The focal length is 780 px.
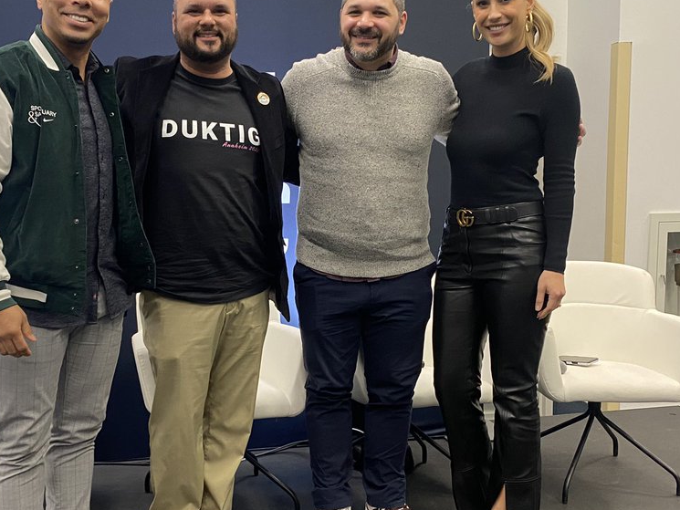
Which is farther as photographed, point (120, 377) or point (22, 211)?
point (120, 377)

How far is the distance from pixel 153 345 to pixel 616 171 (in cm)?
273

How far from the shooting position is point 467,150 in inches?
96.5

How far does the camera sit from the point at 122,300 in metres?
2.23

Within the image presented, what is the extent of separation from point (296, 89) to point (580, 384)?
1.61m

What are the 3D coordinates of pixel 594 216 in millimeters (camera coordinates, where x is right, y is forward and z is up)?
(1335, 4251, 200)

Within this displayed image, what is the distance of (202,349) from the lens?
2344 mm

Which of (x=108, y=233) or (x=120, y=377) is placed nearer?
(x=108, y=233)

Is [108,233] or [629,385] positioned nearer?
[108,233]

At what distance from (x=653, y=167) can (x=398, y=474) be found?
7.73 feet

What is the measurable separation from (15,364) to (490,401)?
228 cm

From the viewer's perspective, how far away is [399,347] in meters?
2.59

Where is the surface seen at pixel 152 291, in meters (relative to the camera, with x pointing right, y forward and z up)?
(-0.57, 2.34, -0.11)

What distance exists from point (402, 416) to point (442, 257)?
0.55 meters

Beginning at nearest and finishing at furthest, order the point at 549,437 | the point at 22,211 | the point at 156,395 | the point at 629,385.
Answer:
the point at 22,211 → the point at 156,395 → the point at 629,385 → the point at 549,437

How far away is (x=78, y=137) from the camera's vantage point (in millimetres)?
2036

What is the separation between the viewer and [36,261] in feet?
6.41

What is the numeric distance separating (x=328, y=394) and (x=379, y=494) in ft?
1.36

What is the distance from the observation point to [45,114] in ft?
6.49

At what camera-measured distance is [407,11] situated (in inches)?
147

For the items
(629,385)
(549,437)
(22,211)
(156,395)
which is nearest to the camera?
(22,211)

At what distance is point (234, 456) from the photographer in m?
2.52

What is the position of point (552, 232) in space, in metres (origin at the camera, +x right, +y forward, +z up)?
(0.64, 2.45, 0.07)
